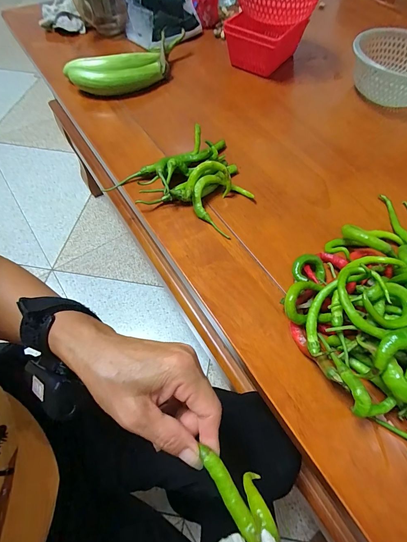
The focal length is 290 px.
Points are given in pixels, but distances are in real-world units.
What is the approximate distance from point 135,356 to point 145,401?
1.23 inches

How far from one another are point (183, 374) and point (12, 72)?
1779 millimetres

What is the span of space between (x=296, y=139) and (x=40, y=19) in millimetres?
548

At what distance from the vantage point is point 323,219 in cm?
39.5

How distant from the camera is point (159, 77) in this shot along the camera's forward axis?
532mm

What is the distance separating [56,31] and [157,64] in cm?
27.2

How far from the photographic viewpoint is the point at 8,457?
0.825 feet

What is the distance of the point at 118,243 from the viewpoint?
1007mm

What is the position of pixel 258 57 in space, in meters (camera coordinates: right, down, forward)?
(0.106, -0.401, 0.553)

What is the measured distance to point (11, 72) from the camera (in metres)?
1.410

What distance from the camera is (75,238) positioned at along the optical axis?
1.022 meters

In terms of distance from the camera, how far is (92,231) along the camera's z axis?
103.3 cm

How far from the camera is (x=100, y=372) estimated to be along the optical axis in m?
0.204

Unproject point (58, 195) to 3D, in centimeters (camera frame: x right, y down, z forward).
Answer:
(-51.3, -26.8, 108.6)

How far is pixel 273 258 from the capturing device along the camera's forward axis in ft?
1.199

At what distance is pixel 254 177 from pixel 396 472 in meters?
0.378

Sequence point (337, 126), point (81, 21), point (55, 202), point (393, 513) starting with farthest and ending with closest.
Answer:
point (55, 202) > point (81, 21) > point (337, 126) > point (393, 513)

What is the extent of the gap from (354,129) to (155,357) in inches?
20.72

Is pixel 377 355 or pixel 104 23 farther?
pixel 104 23

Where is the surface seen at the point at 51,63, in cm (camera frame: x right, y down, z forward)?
(-27.4, -37.7, 55.7)

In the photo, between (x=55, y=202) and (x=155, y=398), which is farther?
(x=55, y=202)

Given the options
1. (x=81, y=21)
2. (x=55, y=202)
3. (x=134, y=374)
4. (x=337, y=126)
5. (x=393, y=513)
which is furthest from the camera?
(x=55, y=202)
